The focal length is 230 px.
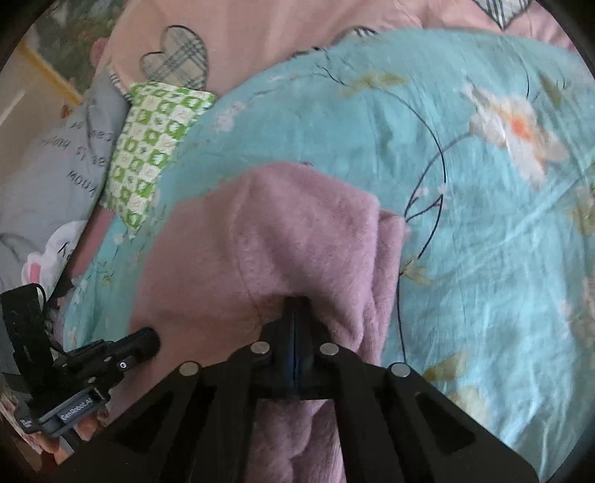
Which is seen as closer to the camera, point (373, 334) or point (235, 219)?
point (373, 334)

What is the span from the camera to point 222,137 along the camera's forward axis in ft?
1.02

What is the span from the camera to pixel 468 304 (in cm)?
9.6

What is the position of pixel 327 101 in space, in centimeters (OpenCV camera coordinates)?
(3.3, -15.1, 20.5)

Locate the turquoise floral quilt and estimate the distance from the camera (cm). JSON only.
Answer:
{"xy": [483, 260], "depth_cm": 10.0}

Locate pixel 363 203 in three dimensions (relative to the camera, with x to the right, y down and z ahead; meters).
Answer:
(0.037, -0.023, 0.119)

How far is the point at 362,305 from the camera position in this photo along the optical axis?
0.10 m

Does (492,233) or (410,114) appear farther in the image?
(410,114)

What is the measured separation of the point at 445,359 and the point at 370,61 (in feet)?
0.96

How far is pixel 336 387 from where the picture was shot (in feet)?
0.21

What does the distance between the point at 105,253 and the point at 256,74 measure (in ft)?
1.72

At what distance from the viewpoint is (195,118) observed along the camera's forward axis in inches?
15.70

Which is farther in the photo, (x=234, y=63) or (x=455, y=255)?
(x=234, y=63)

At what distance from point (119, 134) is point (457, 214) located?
26.80 inches

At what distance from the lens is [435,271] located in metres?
0.11

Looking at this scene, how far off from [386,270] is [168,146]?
0.48 metres

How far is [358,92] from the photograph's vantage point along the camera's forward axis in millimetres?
185

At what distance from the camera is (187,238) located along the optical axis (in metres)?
0.17
